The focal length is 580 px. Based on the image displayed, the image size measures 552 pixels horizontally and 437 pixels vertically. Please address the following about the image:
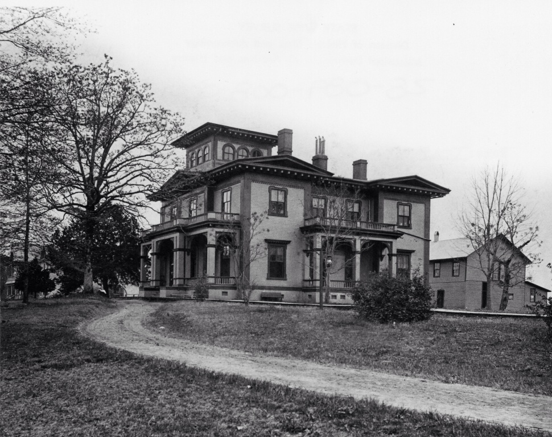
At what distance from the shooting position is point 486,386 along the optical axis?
37.8 ft

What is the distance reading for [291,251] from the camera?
142ft

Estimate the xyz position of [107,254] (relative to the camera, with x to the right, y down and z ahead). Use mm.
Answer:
(-16599, 3567, 57688)

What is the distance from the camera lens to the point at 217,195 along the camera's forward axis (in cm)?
4559

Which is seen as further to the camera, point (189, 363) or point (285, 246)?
point (285, 246)

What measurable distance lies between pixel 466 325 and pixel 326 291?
18.5 m

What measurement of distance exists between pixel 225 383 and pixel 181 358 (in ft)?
13.0

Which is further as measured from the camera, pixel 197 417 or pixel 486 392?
pixel 486 392

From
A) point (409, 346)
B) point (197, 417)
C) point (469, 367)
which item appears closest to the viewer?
point (197, 417)

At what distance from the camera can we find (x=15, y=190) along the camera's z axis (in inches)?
669

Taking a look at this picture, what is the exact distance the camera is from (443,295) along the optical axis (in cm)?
5788

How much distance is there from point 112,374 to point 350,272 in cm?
3501

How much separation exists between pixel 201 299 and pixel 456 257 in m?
30.1

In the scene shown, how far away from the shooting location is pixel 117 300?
4359 cm

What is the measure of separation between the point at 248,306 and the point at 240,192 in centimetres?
1492

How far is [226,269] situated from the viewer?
42.6 m

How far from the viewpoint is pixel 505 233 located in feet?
145

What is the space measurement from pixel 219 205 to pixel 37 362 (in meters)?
32.4

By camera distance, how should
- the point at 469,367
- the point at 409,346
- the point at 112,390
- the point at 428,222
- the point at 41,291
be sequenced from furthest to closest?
the point at 41,291, the point at 428,222, the point at 409,346, the point at 469,367, the point at 112,390

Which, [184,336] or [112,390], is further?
[184,336]

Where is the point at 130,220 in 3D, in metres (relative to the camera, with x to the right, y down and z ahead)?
(-8.90, 0.12, 35.62)

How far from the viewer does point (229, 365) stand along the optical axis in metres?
13.6

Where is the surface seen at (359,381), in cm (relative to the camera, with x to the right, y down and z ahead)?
(166, 324, 1161)
